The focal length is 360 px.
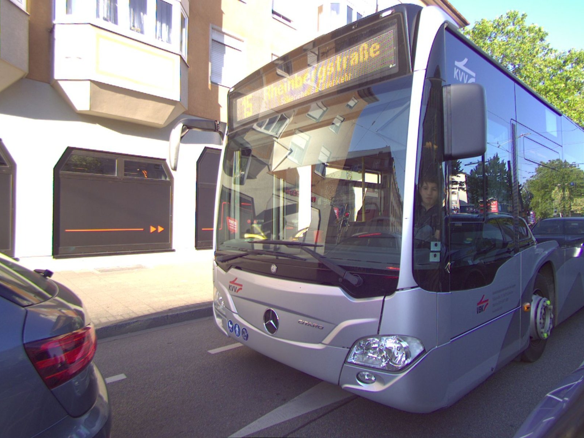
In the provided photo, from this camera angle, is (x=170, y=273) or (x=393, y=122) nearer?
(x=393, y=122)

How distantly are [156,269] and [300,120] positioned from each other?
6419 millimetres

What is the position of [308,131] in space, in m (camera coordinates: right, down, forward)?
(0.14, -0.76, 3.26)

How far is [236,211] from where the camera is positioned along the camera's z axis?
404 centimetres

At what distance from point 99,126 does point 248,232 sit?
622 centimetres

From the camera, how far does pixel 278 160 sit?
3.42 m

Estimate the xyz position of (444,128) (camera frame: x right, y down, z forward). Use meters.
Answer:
(0.98, -0.56, 2.41)

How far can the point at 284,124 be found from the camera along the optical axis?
3353 mm

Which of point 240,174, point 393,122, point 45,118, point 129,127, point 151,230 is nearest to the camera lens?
point 393,122

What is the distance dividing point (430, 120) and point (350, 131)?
2.47 feet

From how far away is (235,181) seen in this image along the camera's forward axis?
13.7 feet

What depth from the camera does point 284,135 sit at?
3.45m

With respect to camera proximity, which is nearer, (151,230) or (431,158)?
(431,158)

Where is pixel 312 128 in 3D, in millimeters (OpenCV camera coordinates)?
(184, -777, 3233)

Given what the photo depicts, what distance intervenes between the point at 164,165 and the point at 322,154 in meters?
7.63

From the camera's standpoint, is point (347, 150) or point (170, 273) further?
point (170, 273)

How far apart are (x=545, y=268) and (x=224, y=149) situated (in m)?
3.96

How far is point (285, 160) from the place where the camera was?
3466 mm

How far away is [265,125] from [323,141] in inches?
25.5

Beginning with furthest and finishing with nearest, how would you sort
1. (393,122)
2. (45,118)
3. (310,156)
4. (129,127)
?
1. (129,127)
2. (45,118)
3. (310,156)
4. (393,122)

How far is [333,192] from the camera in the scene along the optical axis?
377 cm

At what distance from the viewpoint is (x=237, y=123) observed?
389 centimetres

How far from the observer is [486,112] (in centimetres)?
244
